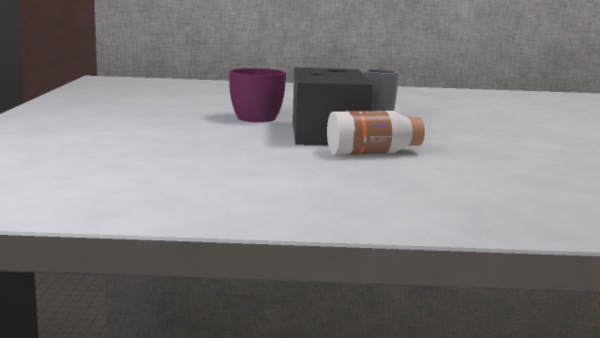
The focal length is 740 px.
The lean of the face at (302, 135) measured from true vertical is 0 deg.
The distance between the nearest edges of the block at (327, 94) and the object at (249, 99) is 1.2 cm.
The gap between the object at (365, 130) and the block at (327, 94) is 0.6 cm.
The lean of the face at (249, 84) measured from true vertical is 1 deg.
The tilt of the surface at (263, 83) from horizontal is 89 deg.
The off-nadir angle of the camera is 75 deg.
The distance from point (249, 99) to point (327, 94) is 14.0 cm.
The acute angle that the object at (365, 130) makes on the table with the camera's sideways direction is 14 deg.
